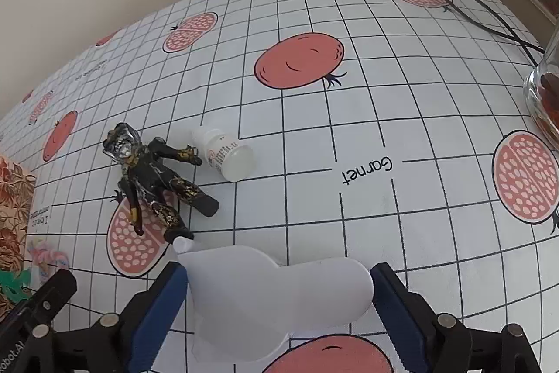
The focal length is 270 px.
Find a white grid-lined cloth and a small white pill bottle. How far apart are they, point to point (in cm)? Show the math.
White grid-lined cloth: at (423, 128), depth ≈ 14.2 cm
Small white pill bottle: at (224, 156), depth ≈ 13.8 cm
Gap across the image ≈ 11.7 cm
Depth gap = 14.2 − 13.8 = 0.4 cm
Straight-line distance = √(gap across the image² + depth gap²) = √(11.7² + 0.4²) = 11.7 cm
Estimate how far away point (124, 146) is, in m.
0.152
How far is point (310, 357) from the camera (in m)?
0.111
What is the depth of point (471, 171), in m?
0.125
